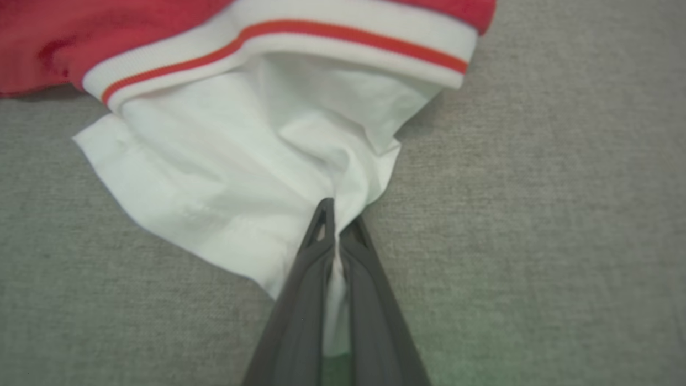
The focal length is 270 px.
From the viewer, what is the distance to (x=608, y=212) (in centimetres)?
9.2

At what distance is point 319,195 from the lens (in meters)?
0.090

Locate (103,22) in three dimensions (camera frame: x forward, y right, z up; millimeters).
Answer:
(93, -88, 63)

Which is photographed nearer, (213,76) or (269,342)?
(269,342)

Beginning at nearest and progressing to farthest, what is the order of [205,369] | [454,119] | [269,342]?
[269,342], [205,369], [454,119]

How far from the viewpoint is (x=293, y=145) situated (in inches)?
3.63

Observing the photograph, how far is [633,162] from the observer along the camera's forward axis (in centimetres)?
9.8

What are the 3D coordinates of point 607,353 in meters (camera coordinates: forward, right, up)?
(0.078, 0.081, -0.049)

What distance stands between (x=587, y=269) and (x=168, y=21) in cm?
16.8

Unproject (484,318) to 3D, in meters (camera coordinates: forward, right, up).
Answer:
(0.082, 0.043, -0.038)

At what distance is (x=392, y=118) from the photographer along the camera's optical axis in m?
0.086

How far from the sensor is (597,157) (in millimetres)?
98

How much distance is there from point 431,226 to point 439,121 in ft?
0.134

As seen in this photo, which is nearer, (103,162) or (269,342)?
(269,342)

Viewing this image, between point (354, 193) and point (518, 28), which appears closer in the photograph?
point (354, 193)

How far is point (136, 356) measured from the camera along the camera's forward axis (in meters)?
0.080

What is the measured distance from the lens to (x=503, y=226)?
90 millimetres

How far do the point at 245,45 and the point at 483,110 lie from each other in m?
0.088

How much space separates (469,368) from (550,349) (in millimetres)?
25

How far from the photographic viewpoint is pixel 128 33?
0.312ft

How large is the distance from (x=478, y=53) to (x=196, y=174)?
0.399 feet

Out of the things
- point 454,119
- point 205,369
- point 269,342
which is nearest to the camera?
point 269,342

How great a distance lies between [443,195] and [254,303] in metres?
0.072
